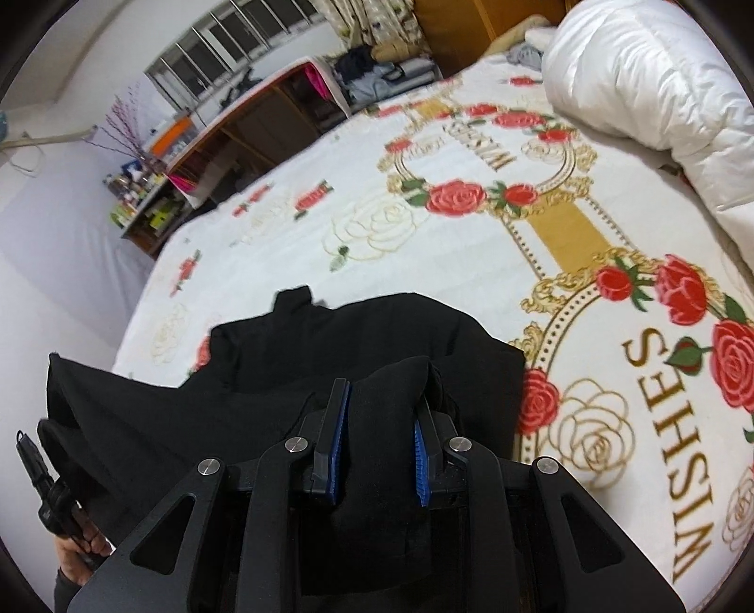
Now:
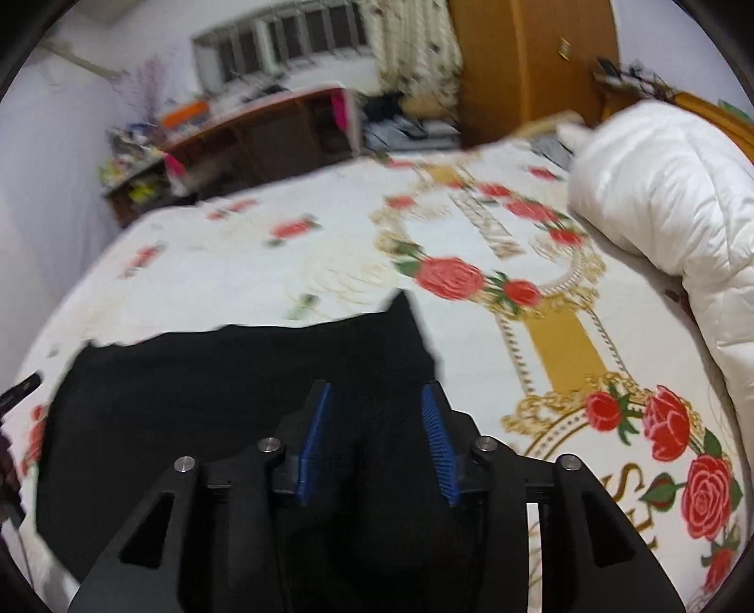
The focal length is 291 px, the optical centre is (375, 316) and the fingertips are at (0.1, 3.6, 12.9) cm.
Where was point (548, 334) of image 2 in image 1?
[550, 225]
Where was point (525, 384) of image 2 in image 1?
[537, 270]
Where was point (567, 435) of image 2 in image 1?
[582, 308]
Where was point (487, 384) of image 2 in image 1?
[505, 276]
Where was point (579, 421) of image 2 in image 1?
[592, 295]
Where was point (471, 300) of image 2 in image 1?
[477, 212]
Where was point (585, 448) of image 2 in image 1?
[601, 318]
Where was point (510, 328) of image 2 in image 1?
[515, 227]
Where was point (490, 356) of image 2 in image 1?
[503, 253]
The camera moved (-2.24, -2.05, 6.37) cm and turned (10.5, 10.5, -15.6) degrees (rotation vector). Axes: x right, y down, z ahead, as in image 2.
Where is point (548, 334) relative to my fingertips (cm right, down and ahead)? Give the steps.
In image 1: (550, 225)
Lens distortion: too large to triangulate
Depth by eye ≈ 29.7 cm
Right of the camera ≈ 20.4 cm
Down from the camera ≈ 2.1 cm
From the fingertips = (right, down, depth) - fingertips = (20.4, 2.1, 29.7) - (0.1, 3.6, 12.9) = (20.3, -1.5, 16.8) cm
If I closed now, would that point be between the fingertips? no
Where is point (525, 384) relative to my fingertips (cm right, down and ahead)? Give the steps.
In image 1: (537, 270)
Lens distortion: too large to triangulate
Depth by eye ≈ 26.0 cm
Right of the camera ≈ 15.2 cm
Down from the camera ≈ 6.8 cm
From the fingertips = (right, down, depth) - fingertips = (15.2, 6.8, 26.0) - (0.1, 3.6, 12.9) = (15.1, 3.2, 13.1) cm
If I closed now, would that point be between the fingertips? no
